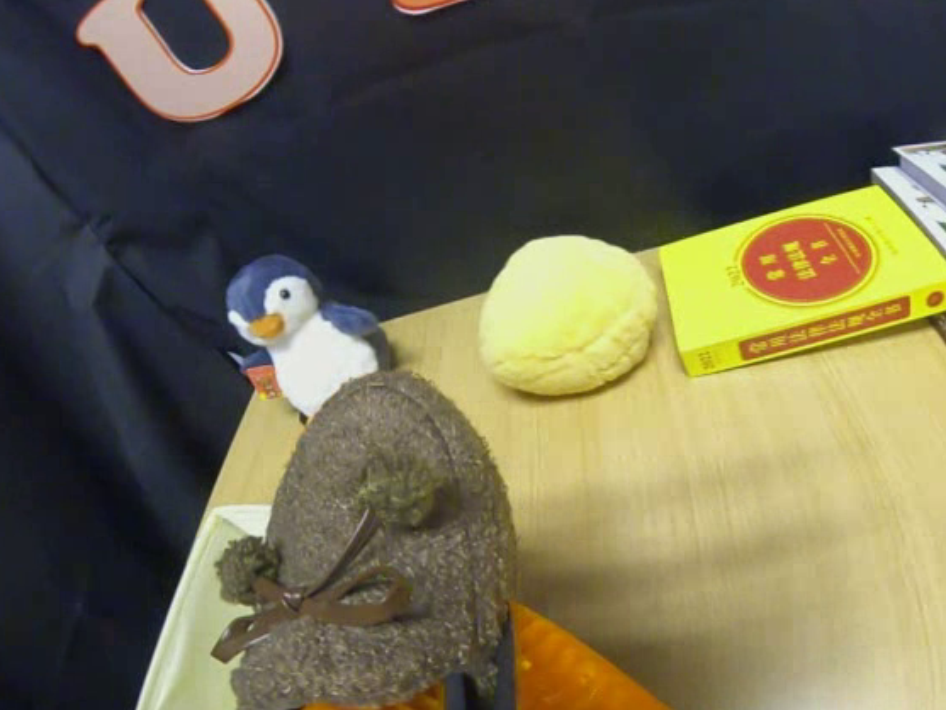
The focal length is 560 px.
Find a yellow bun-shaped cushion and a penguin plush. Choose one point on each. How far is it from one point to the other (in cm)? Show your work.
Yellow bun-shaped cushion: pixel (566, 313), depth ≈ 46.7 cm
Penguin plush: pixel (303, 332), depth ≈ 57.1 cm
Difference across the image ≈ 26.2 cm
Depth difference = 57.1 - 46.7 = 10.4 cm
Distance = √(difference across the image² + depth difference²) = √(26.2² + 10.4²) = 28.2 cm
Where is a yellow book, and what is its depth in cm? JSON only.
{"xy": [804, 277], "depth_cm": 44.6}
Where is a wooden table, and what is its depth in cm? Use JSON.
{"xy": [792, 513], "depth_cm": 36.2}
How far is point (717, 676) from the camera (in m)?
0.306
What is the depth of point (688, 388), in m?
0.483
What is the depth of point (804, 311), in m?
0.424
